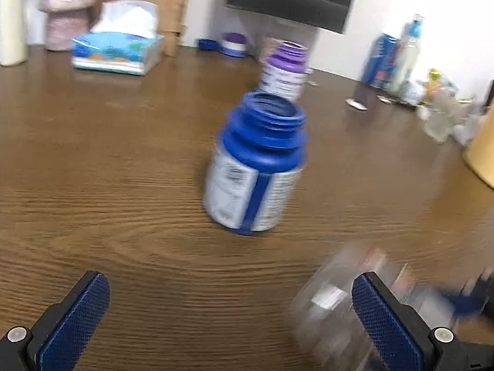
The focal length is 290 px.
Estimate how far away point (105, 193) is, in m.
0.232
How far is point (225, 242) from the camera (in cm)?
22.2
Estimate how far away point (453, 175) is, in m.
0.420
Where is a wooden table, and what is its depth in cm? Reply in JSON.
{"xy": [45, 192], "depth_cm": 21.7}
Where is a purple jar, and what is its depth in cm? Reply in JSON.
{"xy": [284, 76], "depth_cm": 38.9}
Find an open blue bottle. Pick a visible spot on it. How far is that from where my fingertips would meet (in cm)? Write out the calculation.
Where the fingertips would meet: at (229, 266), depth ≈ 13.1 cm
Open blue bottle: at (255, 168), depth ≈ 18.6 cm
Ahead = object depth - fingertip depth = 18.6 - 13.1 = 5.5 cm
Right of the fingertips ≈ 1.7 cm
Down from the fingertips ≈ -4.9 cm
Distance = √(ahead² + right² + down²) = √(5.5² + 1.7² + (-4.9)²) = 7.6 cm
